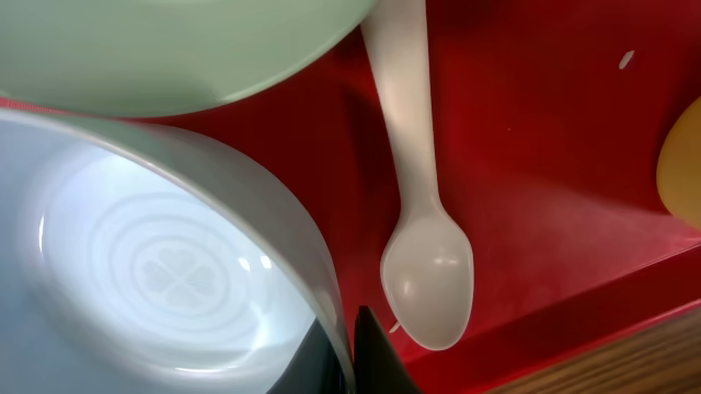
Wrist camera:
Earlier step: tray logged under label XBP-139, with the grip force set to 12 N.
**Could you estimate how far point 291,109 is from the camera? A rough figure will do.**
Relative to the camera, point 291,109 sits at a depth of 11cm.

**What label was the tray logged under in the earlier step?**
The tray was logged under label XBP-139.

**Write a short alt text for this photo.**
A close view from above of pale bowls, a white spoon and part of a yellow object on a red surface.

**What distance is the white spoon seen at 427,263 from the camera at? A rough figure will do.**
Along the camera's viewing axis, the white spoon seen at 427,263 is 12cm out.

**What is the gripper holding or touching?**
The black gripper is at the rim of a pale blue-white bowl and appears to be gripping it.

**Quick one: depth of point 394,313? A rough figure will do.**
The range from the camera to point 394,313 is 13cm.

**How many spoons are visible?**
One spoon

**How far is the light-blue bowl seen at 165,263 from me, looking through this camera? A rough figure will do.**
From where the picture was taken, the light-blue bowl seen at 165,263 is about 11cm away.

